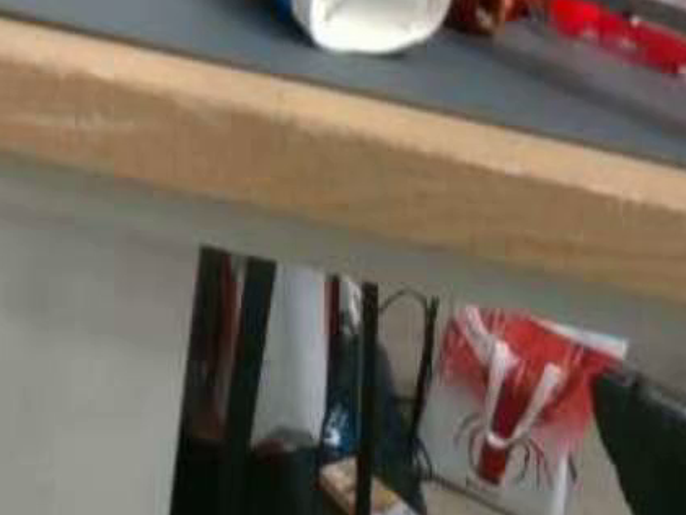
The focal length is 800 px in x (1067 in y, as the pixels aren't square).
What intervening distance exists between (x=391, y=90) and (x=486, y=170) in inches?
1.80

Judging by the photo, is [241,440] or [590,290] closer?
[590,290]

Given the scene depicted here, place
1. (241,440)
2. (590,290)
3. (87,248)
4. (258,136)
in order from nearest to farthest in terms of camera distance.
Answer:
(258,136) < (590,290) < (87,248) < (241,440)

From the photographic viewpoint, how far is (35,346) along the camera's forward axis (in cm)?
91.9

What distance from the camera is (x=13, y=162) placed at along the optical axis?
8.46 inches

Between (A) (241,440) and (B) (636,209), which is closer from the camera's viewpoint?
(B) (636,209)

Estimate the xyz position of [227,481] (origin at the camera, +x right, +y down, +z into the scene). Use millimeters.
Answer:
(-166, 244, 1126)

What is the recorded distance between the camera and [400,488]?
1.348 meters

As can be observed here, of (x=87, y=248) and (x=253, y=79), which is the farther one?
(x=87, y=248)

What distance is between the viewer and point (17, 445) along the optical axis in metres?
0.953

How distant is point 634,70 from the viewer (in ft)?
1.315

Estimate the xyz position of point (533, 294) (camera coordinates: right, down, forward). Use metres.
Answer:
(0.053, 0.009, 0.240)

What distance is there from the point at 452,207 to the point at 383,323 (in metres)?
1.759

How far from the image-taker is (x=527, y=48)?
392mm

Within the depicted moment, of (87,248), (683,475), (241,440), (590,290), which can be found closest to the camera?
(683,475)

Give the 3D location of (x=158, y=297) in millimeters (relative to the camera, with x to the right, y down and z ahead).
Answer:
(-216, 36, 920)

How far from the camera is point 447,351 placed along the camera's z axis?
1.511m

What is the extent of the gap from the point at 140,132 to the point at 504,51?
20.5 centimetres

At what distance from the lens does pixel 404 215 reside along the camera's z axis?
0.726 feet

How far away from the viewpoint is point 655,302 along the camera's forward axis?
24.0 centimetres

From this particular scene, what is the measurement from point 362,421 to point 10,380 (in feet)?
1.601

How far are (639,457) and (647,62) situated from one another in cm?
32.9

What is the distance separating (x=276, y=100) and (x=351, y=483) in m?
1.130
